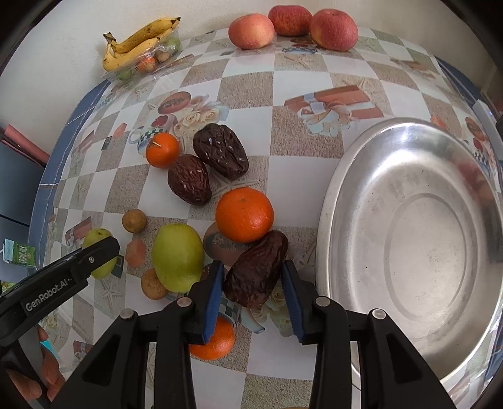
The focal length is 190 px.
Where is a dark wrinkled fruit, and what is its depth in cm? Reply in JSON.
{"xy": [250, 282], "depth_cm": 11.0}
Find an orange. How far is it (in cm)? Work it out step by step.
Position in the image: (245, 213)
Endpoints: (216, 222), (272, 207)
Apparent size = √((272 - 216)² + (222 - 207)²) = 58 px
True size ≈ 3.9 cm
Distance = focal length · true size / apparent size = 190 · 3.9 / 58 = 12.8 cm
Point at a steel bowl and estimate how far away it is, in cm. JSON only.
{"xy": [411, 242], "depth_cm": 11.7}
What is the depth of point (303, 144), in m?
0.159
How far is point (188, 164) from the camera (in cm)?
14.3
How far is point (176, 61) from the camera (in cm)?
26.3
